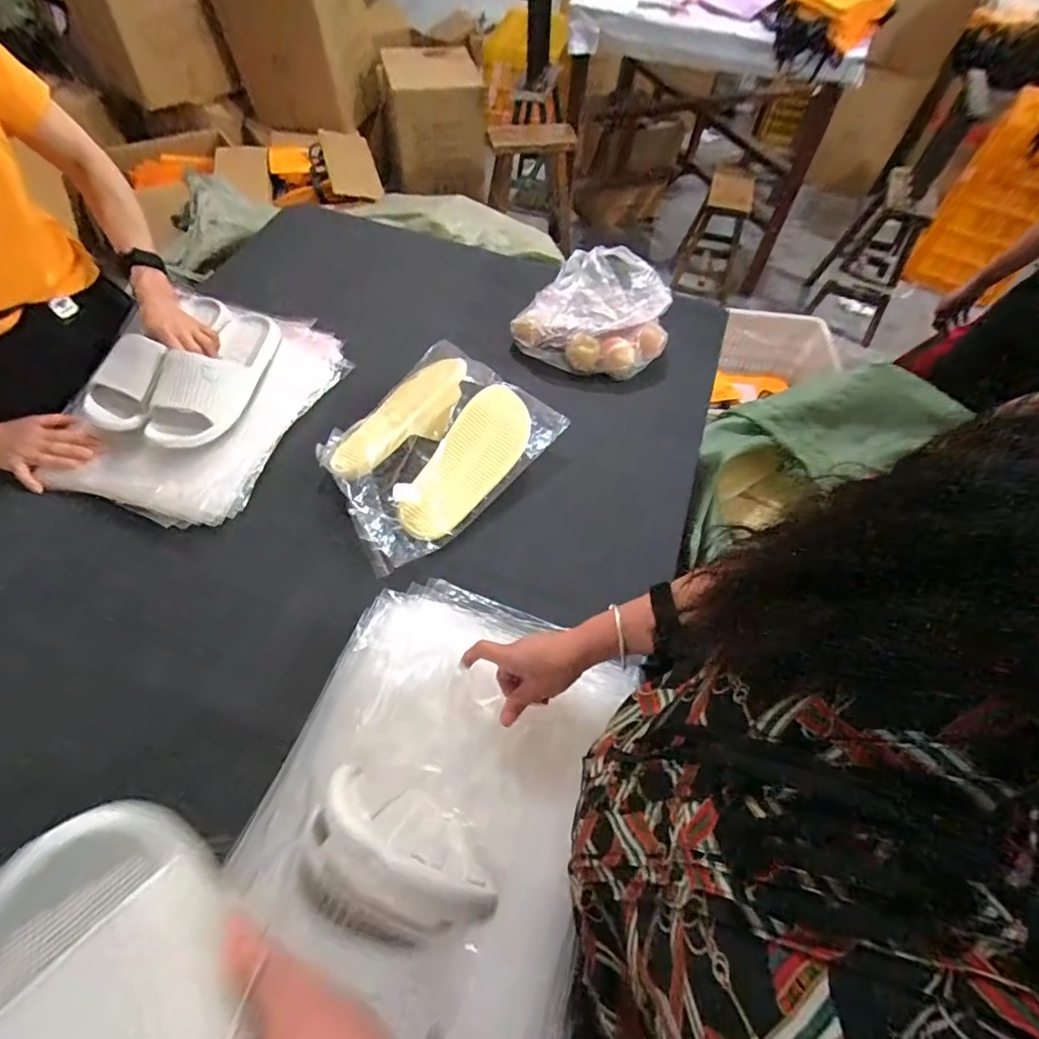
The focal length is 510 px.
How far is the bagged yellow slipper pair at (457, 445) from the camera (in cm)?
74.8
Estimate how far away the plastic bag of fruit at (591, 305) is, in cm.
88.7
